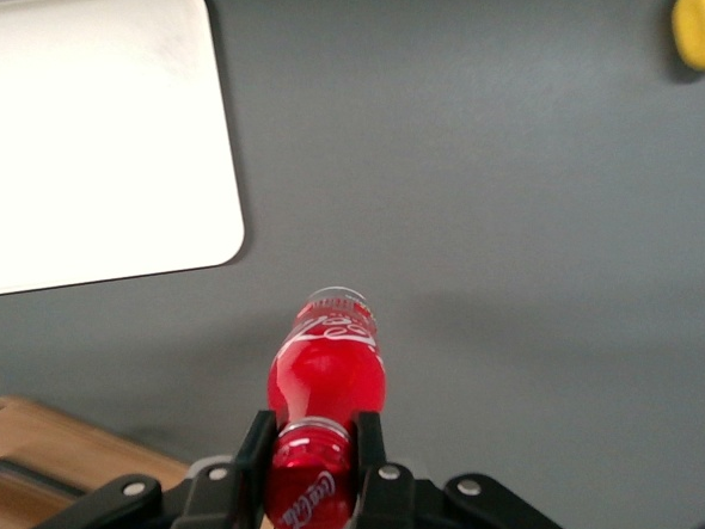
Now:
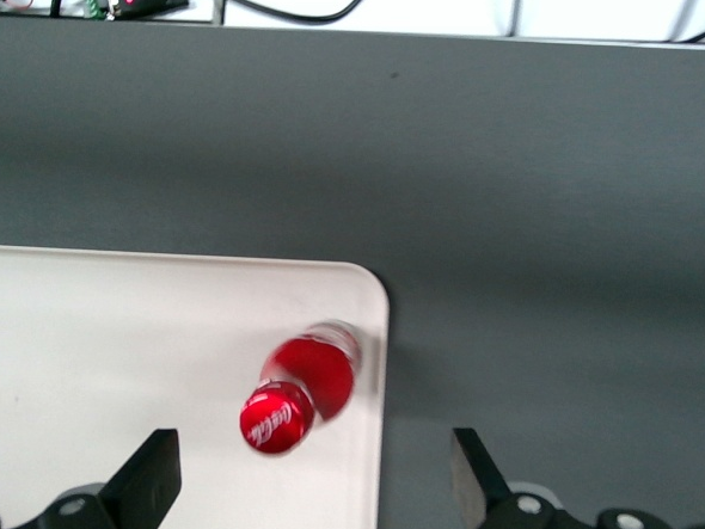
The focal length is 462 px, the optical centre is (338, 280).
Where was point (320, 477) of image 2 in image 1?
[188, 171]
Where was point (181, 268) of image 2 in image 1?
[28, 16]
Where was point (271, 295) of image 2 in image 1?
[112, 26]
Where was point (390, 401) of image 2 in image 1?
[228, 97]
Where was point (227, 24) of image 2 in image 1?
out of view
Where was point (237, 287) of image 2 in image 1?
[81, 24]
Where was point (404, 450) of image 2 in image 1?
[248, 135]
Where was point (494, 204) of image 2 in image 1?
out of view
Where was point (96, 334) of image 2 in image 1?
out of view
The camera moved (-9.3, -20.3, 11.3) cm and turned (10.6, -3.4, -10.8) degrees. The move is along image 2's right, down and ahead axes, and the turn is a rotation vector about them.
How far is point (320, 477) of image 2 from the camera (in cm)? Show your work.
Same point in image 1: (188, 171)
Lens distortion: small
Without the rotation = (188, 171) rotated by (-10.6, 3.4, 10.8) degrees = (236, 237)
Disparity in y = 237 - 477 = -240 px
Pixels from centre = 237 - 280 = -43 px
Depth = (focal length * move down - pixels from centre * move ahead) / disparity = (462 * (-20.3) - (-43) * 11.3) / (-240) = (-9378.6 - (-485.9)) / (-240) = -8892.7 / (-240) = 37.1 cm
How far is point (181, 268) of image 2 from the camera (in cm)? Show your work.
Same point in image 1: (28, 16)
Lens distortion: small
Without the rotation = (28, 16) rotated by (-10.6, 3.4, 10.8) degrees = (131, 82)
Disparity in y = 82 - 268 = -186 px
Pixels from centre = 82 - 280 = -198 px
Depth = (focal length * move down - pixels from centre * move ahead) / disparity = (462 * (-20.3) - (-198) * 11.3) / (-186) = (-9378.6 - (-2237.4)) / (-186) = -7141.2 / (-186) = 38.4 cm
